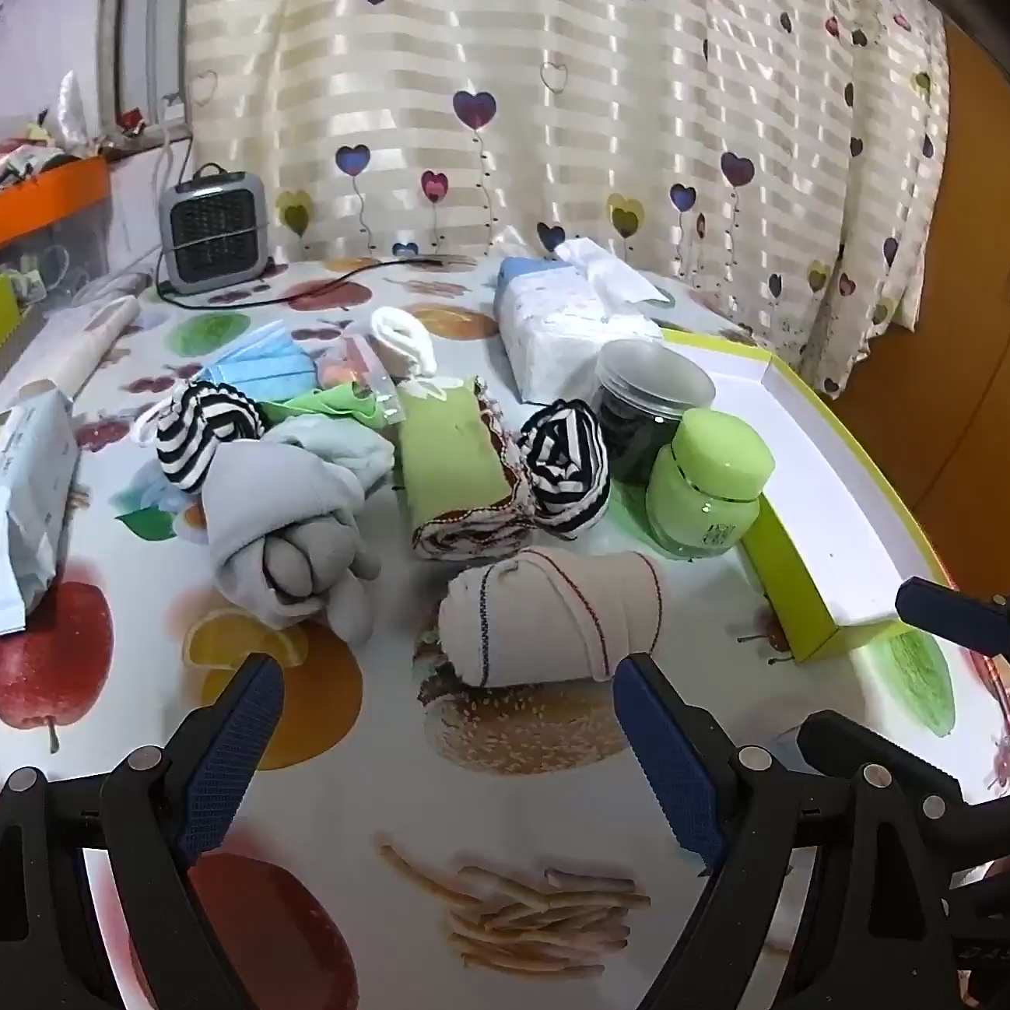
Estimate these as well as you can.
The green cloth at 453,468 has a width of 4.2 cm.
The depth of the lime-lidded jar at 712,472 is 18.4 cm.
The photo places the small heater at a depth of 38.6 cm.
